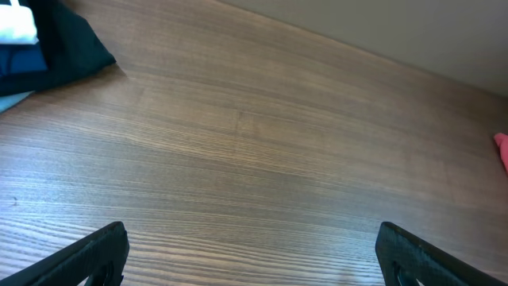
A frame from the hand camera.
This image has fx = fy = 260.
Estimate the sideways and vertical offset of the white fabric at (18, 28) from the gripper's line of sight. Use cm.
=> 26.8 cm left; 6.1 cm up
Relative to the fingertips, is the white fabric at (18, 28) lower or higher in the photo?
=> higher
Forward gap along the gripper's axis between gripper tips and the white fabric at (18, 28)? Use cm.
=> 24.7 cm
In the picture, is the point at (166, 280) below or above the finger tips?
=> below
